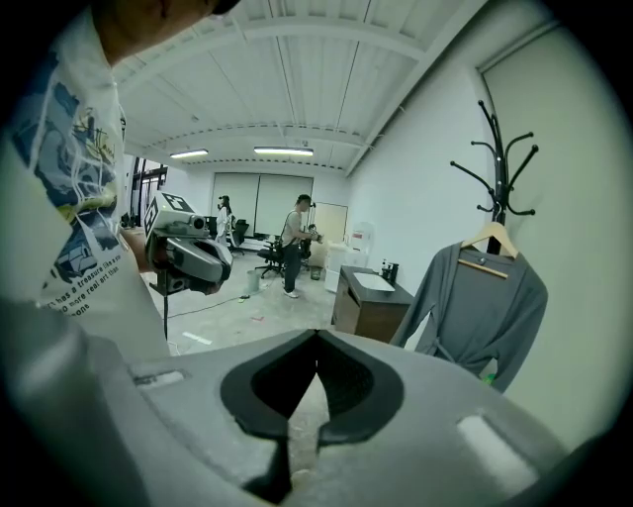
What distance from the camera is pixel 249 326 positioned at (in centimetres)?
146.6

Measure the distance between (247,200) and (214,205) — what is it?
123.5 cm

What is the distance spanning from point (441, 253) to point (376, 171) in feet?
6.97

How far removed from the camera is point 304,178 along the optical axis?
162.06 inches

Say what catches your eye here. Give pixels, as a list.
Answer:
- robe (486, 310)

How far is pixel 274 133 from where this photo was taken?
2247mm

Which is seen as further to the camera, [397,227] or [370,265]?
[370,265]

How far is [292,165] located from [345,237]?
2598 millimetres

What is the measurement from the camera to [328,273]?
2643 millimetres

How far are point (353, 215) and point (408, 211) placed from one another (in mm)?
2124

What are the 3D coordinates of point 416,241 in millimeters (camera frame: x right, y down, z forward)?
(808, -99, 1092)

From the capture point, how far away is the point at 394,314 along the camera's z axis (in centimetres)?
92.1

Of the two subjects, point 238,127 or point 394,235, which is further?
point 238,127

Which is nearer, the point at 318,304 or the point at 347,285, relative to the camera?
the point at 347,285

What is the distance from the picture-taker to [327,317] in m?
1.88

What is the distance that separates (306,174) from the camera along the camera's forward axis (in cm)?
401.3

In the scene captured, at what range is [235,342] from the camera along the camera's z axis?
3.939ft

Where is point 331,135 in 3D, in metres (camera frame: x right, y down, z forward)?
(0.248, -2.127, 2.279)
